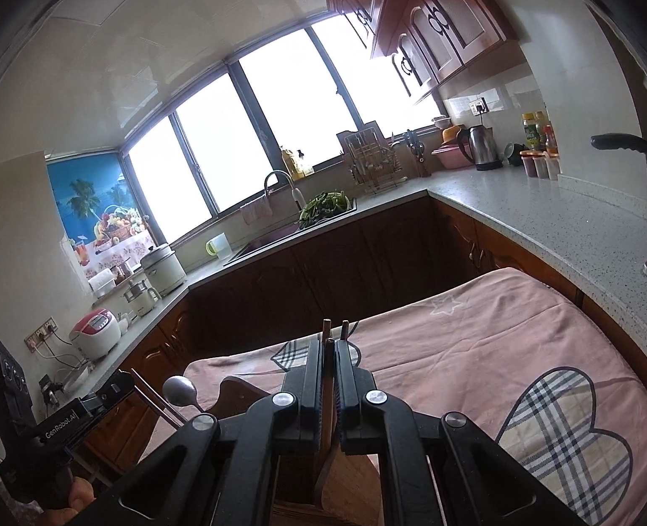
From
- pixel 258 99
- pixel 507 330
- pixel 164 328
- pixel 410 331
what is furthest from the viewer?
pixel 258 99

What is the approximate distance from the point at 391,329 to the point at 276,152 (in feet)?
5.646

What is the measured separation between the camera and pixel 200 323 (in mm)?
1406

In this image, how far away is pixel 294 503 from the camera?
0.393 ft

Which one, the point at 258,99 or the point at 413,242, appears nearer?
the point at 413,242

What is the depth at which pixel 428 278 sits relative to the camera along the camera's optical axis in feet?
4.067

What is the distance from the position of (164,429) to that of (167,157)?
7.311 ft

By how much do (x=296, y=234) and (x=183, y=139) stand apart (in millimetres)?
1478

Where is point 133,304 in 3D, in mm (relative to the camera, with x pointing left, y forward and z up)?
(1148, 1246, -231)

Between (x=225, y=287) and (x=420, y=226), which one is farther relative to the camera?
(x=225, y=287)

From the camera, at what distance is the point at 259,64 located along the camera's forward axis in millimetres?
1548

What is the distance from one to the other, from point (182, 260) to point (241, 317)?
99.1cm

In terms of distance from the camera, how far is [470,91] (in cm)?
107.1

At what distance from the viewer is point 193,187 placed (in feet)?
6.408

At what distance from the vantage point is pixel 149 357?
976mm

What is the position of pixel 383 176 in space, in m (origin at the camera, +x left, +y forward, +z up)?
(-0.349, 1.437, 0.511)

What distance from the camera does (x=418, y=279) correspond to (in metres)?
1.251
